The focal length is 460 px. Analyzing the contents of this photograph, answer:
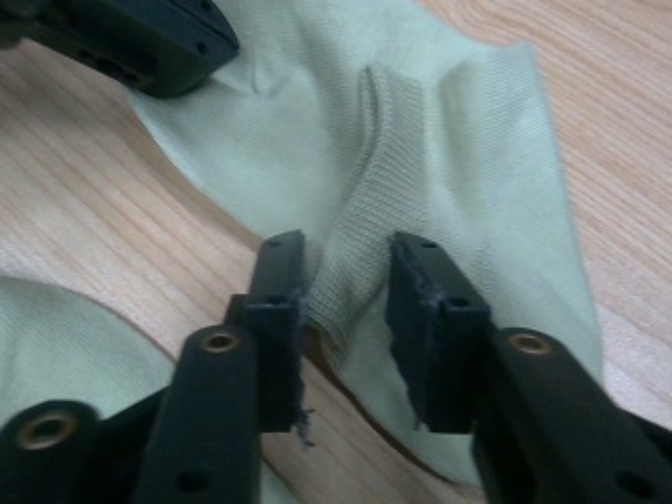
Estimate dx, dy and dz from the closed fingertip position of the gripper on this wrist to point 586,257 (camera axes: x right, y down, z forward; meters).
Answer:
(0.064, -0.005, 0.010)

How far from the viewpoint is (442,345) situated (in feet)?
0.234

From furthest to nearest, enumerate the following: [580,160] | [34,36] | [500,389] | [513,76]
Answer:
[580,160], [513,76], [34,36], [500,389]

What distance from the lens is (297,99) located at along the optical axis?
0.109 m

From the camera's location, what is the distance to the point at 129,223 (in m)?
0.114

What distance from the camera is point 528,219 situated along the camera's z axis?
10.2 centimetres

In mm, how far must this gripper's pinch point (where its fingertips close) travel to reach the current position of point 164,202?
49

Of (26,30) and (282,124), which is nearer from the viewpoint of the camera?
(26,30)

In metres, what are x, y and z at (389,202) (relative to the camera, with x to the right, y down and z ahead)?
(0.011, -0.010, 0.097)

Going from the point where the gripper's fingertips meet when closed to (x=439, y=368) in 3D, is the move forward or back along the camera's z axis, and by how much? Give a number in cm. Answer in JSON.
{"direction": "back", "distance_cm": 4.0}

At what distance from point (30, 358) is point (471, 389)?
0.273ft

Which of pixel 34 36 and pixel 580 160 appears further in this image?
pixel 580 160

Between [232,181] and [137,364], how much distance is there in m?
0.044

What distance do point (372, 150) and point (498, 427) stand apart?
58 mm

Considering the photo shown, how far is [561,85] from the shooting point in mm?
139

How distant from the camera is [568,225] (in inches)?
4.09

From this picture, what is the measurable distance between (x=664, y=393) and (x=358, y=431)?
2.96 inches

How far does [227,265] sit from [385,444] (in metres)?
0.057

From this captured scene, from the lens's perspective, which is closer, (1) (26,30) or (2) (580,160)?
(1) (26,30)

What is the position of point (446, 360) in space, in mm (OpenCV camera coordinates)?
(17, 17, 72)

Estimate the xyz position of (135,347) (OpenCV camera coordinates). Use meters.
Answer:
(-0.041, 0.020, 0.090)

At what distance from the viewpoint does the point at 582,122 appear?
136 mm

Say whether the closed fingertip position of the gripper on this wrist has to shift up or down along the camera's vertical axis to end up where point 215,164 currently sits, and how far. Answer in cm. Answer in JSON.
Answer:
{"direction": "up", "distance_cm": 2.6}

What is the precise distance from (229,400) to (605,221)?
11.4 centimetres

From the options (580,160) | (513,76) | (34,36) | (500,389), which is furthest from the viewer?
(580,160)

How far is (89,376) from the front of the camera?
0.285 feet

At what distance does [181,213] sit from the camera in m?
0.116
